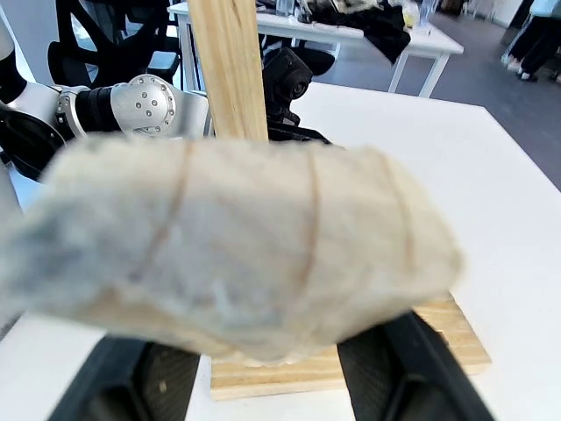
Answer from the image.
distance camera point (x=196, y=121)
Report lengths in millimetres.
274 mm
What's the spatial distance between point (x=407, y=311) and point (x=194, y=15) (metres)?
0.130 m
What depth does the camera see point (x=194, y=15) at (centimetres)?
10.5 cm
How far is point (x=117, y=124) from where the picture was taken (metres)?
0.260 m
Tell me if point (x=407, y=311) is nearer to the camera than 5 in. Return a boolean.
true
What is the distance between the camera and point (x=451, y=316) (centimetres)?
23.9 cm
